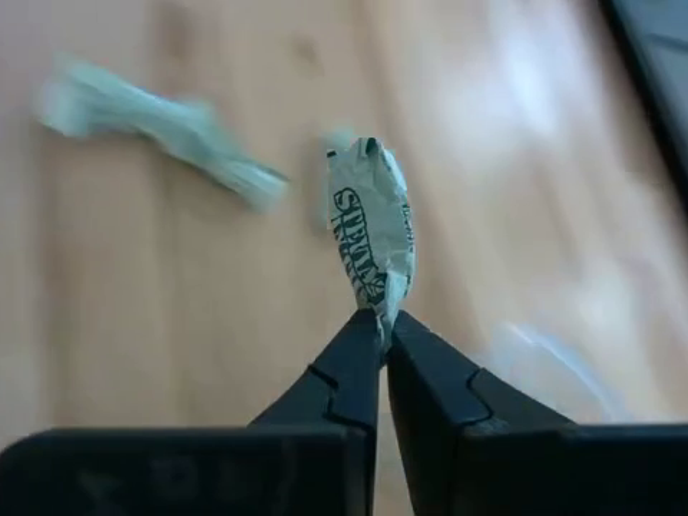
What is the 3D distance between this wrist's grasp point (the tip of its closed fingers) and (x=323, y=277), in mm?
105

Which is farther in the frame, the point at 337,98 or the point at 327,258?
the point at 337,98

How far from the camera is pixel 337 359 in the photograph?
7.8 centimetres

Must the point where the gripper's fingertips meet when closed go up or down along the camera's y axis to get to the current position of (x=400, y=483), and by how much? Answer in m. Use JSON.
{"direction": "down", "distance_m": 0.077}

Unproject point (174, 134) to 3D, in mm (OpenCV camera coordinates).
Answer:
(-70, -51, 193)

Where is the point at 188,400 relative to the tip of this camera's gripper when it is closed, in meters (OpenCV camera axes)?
(-0.069, 0.035, 0.065)

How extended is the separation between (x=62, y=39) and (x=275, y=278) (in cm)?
13.6

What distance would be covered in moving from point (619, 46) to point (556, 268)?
0.751 feet

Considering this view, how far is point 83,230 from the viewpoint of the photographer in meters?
0.18

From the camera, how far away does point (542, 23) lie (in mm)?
347

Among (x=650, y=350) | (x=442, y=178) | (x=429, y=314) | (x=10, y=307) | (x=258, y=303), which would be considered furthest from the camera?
(x=650, y=350)

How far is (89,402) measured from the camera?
0.532 feet

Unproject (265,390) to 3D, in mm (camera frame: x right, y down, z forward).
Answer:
(-31, 53, 187)

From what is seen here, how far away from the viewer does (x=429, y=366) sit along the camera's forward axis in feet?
0.26

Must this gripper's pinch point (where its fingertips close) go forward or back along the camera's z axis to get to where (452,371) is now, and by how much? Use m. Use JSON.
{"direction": "back", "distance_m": 0.034}

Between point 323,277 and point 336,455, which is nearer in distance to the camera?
point 336,455

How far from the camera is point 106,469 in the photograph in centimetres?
3.5

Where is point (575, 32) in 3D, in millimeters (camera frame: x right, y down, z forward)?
(182, -177, 362)

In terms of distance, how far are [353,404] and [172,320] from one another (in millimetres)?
136

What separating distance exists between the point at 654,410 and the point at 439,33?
263 millimetres

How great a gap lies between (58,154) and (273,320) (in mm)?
107

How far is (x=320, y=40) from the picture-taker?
0.836 ft

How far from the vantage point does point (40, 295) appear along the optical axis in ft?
0.54

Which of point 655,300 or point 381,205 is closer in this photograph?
point 381,205

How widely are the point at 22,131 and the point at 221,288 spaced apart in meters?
0.10

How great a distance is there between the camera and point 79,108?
177 millimetres

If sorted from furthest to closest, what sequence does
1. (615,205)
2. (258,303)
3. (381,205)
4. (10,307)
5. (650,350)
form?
(615,205), (650,350), (258,303), (10,307), (381,205)
